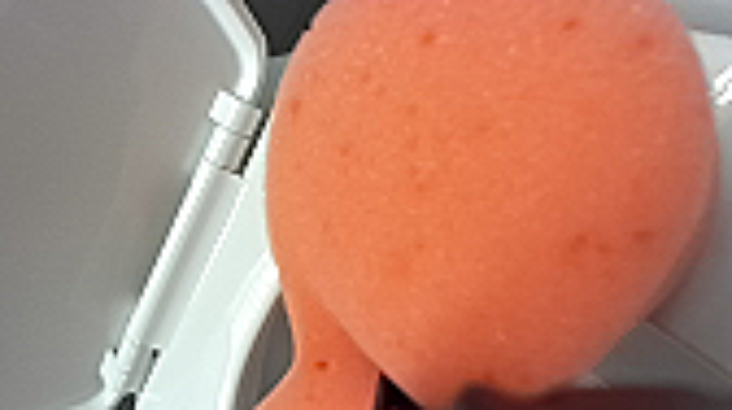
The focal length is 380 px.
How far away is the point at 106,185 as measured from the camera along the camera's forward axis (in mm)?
220

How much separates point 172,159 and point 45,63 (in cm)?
7.5

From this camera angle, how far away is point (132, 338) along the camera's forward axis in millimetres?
252

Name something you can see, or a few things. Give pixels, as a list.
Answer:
- sponge [490, 189]

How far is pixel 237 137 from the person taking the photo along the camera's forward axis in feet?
0.777

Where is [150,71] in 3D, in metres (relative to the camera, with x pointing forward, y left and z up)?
(0.209, 0.113, 0.075)

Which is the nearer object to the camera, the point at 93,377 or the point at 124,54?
the point at 124,54

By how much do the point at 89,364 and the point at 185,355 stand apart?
70 millimetres

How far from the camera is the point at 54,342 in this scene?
0.779 feet

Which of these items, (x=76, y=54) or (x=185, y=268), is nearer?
(x=76, y=54)

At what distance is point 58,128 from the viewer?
19.6 cm

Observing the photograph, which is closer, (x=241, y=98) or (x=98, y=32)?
(x=98, y=32)

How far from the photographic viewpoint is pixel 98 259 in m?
0.233

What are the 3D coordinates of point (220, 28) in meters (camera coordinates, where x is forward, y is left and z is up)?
(0.216, 0.077, 0.103)

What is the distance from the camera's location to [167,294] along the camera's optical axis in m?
0.247

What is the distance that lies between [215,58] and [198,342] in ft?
0.576

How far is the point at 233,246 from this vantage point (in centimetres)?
23.9

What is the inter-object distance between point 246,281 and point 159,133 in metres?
0.102
